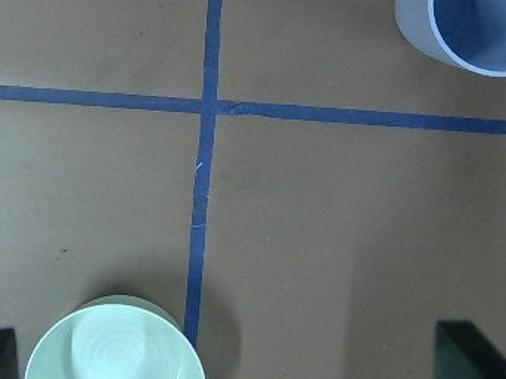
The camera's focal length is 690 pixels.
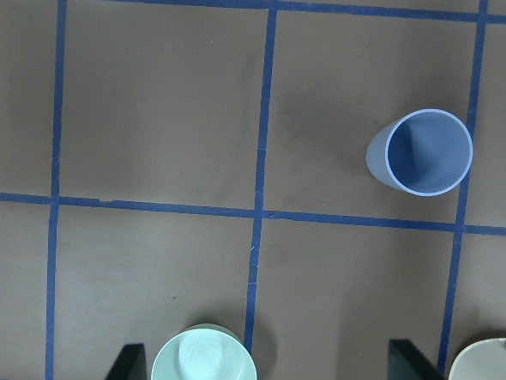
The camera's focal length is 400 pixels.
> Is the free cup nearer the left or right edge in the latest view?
Right.
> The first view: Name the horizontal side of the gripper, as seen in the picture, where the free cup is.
Right.
